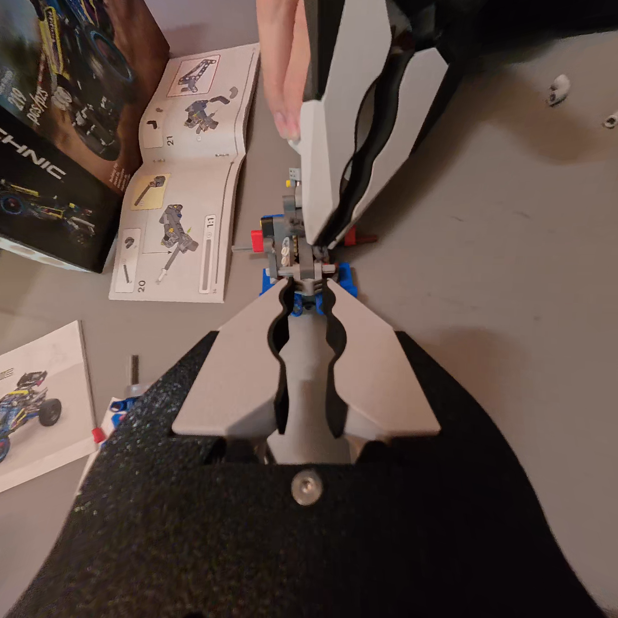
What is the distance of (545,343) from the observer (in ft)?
0.501

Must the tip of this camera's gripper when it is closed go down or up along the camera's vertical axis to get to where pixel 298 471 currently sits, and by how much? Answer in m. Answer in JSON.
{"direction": "down", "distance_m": 0.047}

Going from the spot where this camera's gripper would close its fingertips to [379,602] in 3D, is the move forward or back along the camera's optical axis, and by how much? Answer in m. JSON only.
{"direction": "back", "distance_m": 0.115}

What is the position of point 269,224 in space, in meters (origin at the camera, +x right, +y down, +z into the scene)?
(-0.024, -0.053, 0.162)

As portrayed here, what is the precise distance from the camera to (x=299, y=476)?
52 mm

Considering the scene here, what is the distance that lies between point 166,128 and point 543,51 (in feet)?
1.029

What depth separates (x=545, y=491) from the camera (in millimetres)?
136

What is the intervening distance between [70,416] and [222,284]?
14.9 cm

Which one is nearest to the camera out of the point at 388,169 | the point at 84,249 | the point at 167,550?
the point at 167,550

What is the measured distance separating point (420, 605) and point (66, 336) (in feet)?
0.910

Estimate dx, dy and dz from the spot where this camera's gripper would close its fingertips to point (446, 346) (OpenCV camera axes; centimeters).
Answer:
(8.6, 3.8, 0.9)

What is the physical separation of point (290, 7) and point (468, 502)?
0.187 metres

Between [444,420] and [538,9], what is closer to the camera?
[444,420]

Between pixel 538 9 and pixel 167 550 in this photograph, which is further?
pixel 538 9

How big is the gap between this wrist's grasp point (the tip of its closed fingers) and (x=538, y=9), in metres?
0.277

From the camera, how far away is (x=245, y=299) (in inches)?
7.68

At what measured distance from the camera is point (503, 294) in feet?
0.536

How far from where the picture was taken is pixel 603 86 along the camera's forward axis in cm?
18.4

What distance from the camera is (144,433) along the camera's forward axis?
0.207 ft

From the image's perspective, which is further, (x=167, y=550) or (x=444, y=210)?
(x=444, y=210)

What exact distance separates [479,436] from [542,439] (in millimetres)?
124

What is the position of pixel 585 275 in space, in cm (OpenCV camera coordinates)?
(16.8, -2.1, 15.8)

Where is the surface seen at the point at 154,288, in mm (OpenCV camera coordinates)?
(-125, -16, 209)

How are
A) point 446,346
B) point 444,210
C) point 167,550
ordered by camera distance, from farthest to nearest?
point 444,210, point 446,346, point 167,550

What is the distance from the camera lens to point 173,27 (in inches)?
11.43

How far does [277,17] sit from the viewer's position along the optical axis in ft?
0.378

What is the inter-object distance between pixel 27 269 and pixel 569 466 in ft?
1.403
